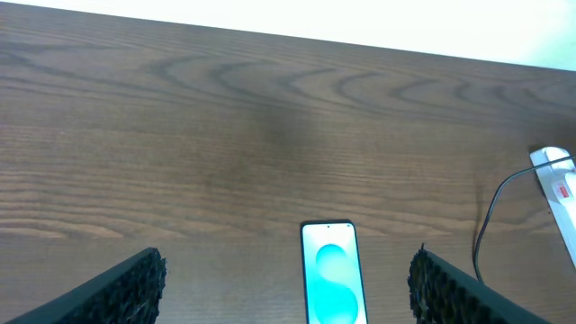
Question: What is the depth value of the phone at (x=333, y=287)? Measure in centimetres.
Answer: 36.8 centimetres

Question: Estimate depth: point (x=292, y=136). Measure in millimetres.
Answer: 449 millimetres

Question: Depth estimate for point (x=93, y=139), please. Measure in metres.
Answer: 0.390 metres

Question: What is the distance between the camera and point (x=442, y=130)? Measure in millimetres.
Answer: 509 millimetres

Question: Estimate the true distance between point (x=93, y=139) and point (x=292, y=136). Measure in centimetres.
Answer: 27.5 centimetres

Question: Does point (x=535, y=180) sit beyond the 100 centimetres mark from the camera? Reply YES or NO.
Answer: NO

